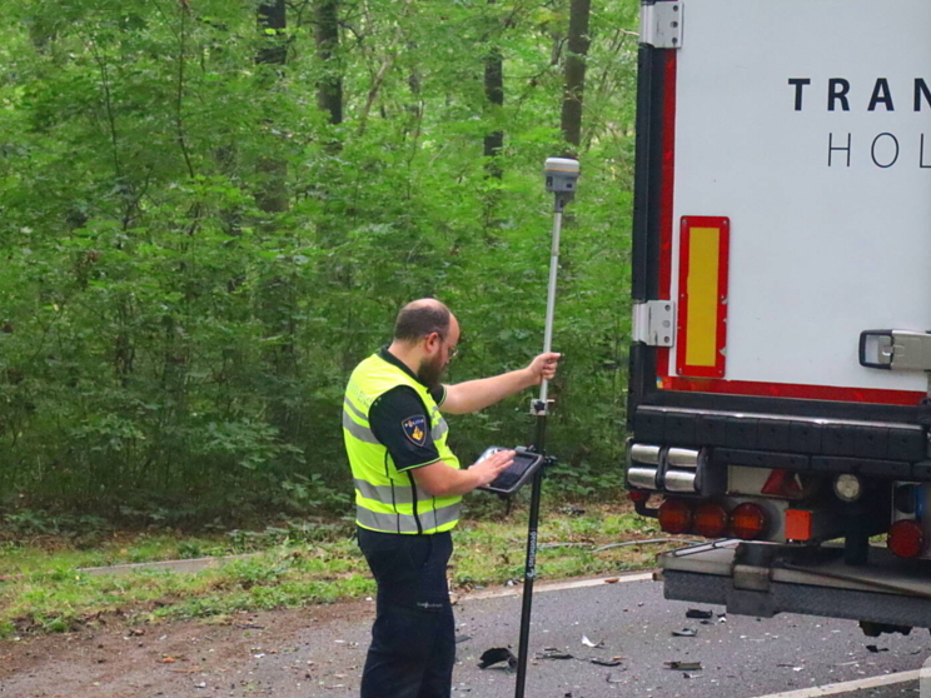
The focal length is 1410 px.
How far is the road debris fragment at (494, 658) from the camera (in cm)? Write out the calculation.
Endpoints: (478, 659), (517, 659)
Physical span ≈ 19.2 cm
Apparent span = 517 − 478 = 39 px
Depth = focal length × physical span / apparent span = 1410 × 19.2 / 39 = 694.2 cm
